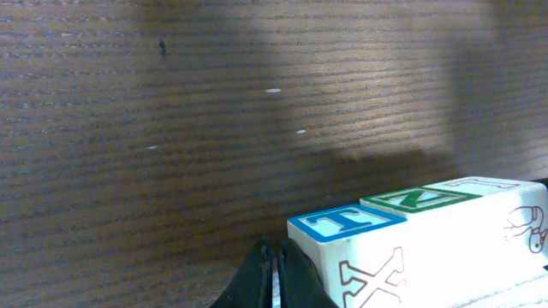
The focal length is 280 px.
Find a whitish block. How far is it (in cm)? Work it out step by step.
Pixel: (351, 240)
Endpoints: (308, 257), (405, 255)
Size in pixels = sqrt((405 - 308)**2 + (257 - 255)**2) = 97 px
Physical size ~ 2.7 cm
Depth = focal length * physical size / size in pixels = 280 * 2.7 / 97 = 7.8 cm
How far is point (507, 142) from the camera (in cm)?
13.5
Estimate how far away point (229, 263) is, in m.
0.094
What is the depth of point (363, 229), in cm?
7.7
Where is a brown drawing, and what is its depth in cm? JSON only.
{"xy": [375, 279], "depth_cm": 7.5}
